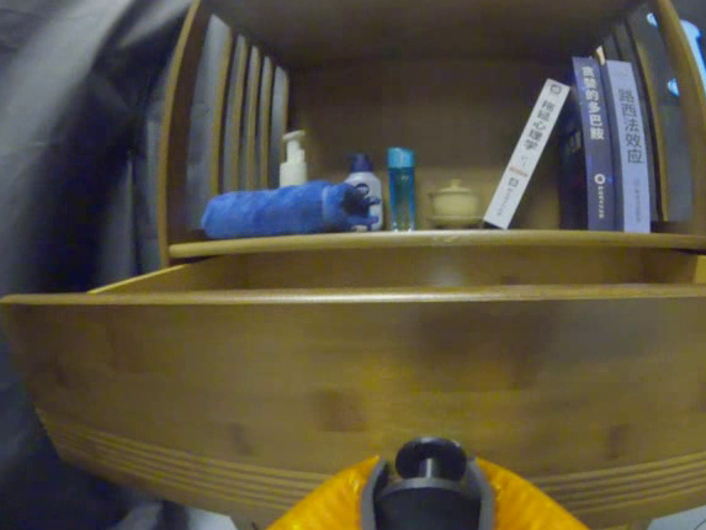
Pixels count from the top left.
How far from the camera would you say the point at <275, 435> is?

About 152 millimetres from the camera.

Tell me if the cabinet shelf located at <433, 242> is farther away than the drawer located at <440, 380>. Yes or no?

yes

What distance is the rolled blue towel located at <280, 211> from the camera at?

Maybe 409 millimetres.

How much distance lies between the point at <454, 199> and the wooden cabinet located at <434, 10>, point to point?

About 334 millimetres, straight-line.

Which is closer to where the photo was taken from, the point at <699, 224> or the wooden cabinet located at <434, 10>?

Pretty sure it's the point at <699, 224>.

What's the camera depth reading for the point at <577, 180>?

Maybe 456 millimetres.

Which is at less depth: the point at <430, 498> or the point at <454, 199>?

The point at <430, 498> is closer.

